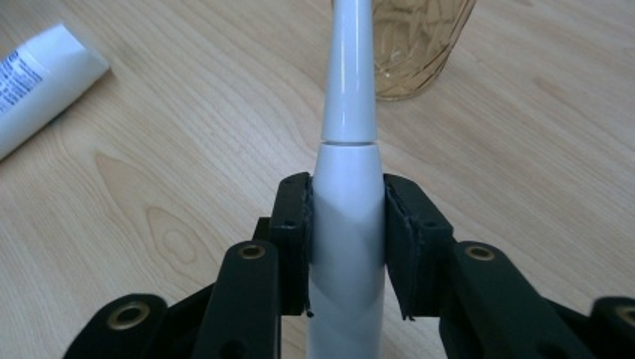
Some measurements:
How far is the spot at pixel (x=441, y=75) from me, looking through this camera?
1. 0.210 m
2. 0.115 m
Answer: 1
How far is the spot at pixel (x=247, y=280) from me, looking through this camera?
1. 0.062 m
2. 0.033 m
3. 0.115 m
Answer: 1
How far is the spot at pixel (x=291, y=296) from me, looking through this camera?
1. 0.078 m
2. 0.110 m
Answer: 1
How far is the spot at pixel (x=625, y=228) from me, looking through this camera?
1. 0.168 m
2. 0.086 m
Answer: 1
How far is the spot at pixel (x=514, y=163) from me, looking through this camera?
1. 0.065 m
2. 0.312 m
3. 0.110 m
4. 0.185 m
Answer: 4
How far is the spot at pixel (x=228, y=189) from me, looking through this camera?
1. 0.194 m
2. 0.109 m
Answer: 1
